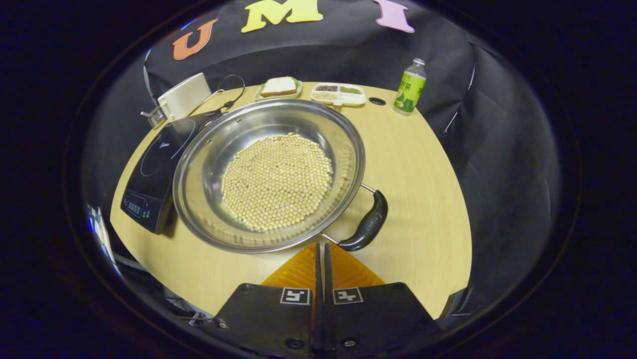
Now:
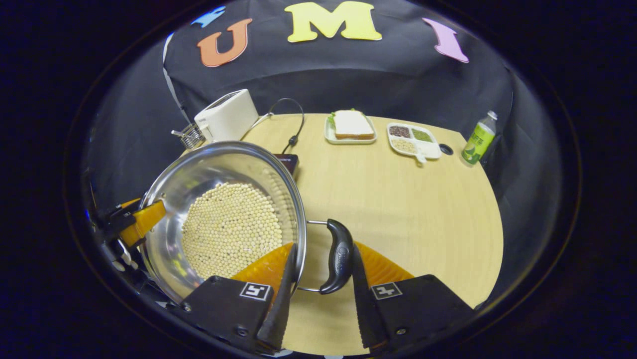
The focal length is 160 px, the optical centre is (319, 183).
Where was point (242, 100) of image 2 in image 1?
[197, 81]
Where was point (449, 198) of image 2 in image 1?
[368, 135]
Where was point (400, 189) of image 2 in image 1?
hidden
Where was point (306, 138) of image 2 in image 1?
[240, 102]
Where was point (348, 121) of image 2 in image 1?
[276, 84]
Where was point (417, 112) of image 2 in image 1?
[359, 78]
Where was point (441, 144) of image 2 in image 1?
[372, 98]
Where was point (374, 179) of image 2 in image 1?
hidden
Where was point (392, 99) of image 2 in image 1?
[331, 67]
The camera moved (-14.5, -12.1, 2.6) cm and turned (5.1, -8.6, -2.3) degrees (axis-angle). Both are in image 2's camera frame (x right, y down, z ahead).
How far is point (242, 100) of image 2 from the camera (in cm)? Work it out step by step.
In image 1: (197, 81)
Lens distortion: too large to triangulate
Depth: about 44.9 cm
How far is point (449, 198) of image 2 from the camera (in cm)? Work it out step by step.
In image 1: (368, 135)
Lens distortion: too large to triangulate
Depth: about 27.9 cm
